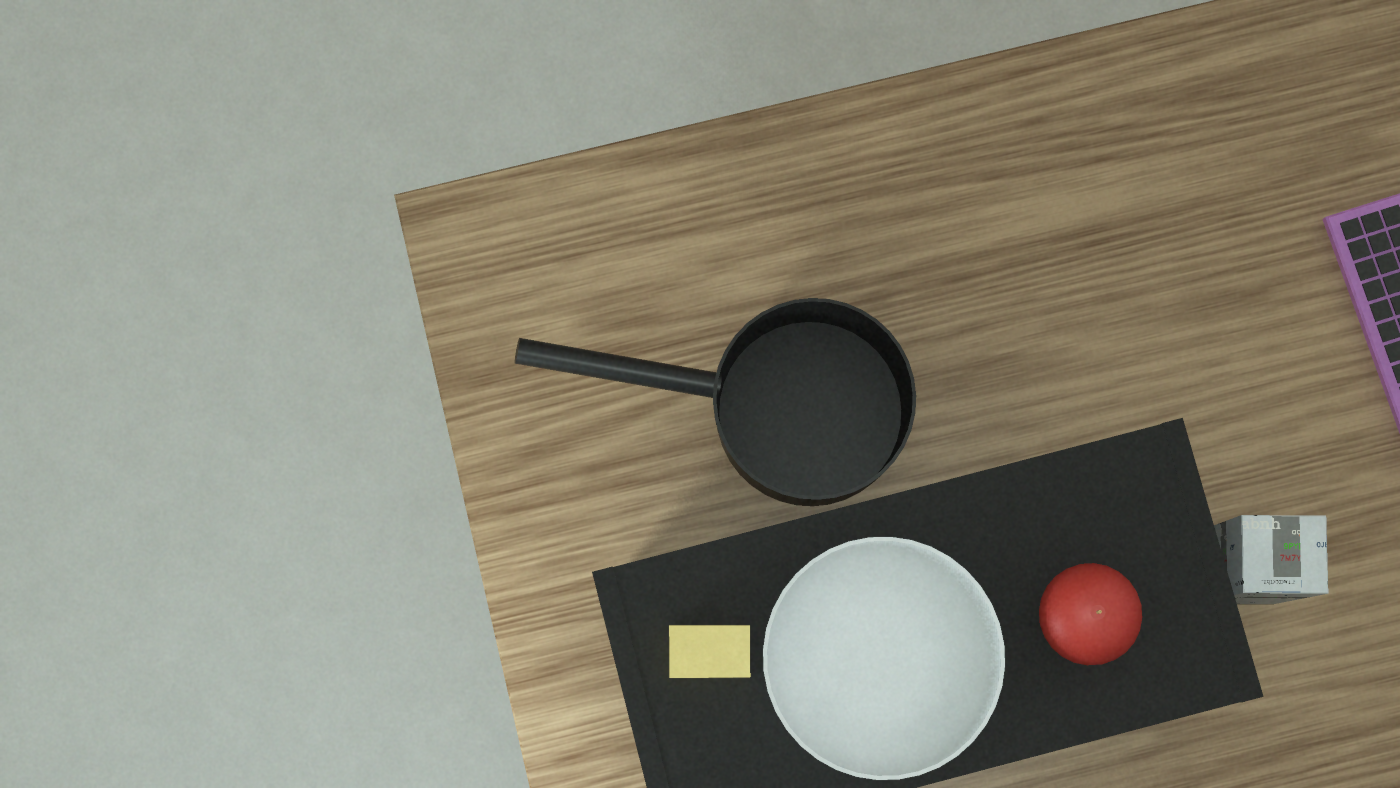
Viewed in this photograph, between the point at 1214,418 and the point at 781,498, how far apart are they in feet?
1.28

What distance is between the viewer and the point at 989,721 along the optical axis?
5.930 ft

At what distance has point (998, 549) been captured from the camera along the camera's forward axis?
182.5 cm

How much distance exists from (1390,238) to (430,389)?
1117mm

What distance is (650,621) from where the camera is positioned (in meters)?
1.82

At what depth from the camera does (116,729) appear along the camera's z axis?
2673mm

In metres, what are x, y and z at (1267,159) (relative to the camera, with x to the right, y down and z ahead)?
(0.503, -0.208, 2.114)

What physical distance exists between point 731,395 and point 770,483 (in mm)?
84

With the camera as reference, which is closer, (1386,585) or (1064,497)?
(1064,497)

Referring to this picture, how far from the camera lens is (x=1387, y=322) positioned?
81.78 inches

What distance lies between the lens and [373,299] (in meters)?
2.74

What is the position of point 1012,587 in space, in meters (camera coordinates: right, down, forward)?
(0.238, 0.148, 1.821)

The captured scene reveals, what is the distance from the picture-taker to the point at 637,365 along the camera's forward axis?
6.515 feet

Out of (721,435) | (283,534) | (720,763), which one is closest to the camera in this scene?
(720,763)

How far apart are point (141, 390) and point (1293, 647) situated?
1.35m

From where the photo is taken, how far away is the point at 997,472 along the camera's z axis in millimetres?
1833

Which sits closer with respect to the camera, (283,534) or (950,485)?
(950,485)
